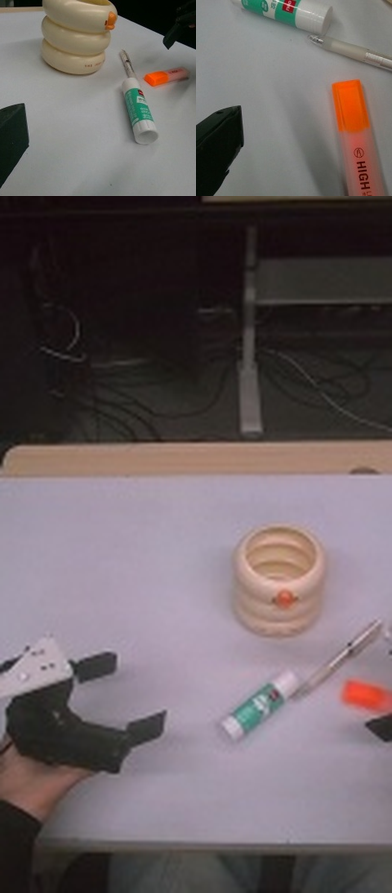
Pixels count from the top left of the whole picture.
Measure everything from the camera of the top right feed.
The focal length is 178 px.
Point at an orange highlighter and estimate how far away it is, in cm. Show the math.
Location: (356, 135)
Opposite edges: (340, 142), (372, 136)
Size in pixels = sqrt((372 - 340)^2 + (142 - 136)^2) = 33 px
True size: about 2.4 cm
Depth = focal length * true size / size in pixels = 178 * 2.4 / 33 = 12.9 cm
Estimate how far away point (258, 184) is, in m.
0.141
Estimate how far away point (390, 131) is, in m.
0.140
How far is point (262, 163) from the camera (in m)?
0.145
